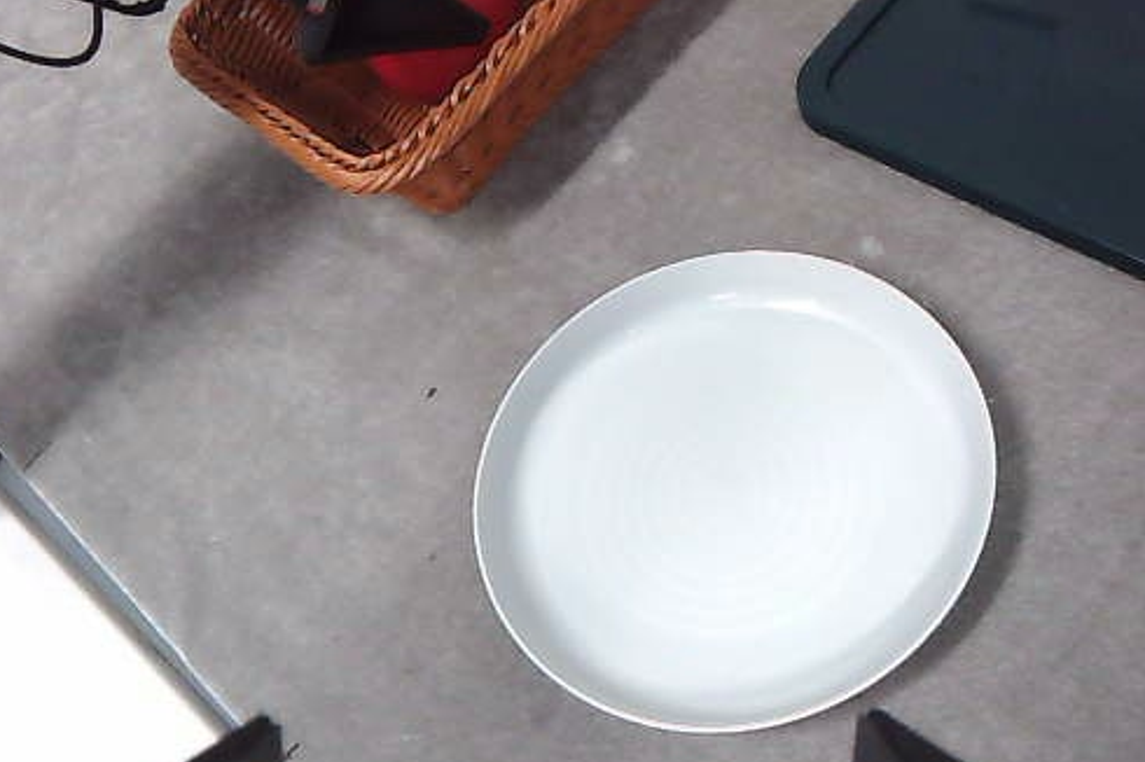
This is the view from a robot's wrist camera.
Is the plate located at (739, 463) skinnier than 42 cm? yes
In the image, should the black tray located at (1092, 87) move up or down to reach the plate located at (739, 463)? down
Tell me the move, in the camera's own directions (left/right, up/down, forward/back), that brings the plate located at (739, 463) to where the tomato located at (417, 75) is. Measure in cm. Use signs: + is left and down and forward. (13.1, -17.7, 9.0)
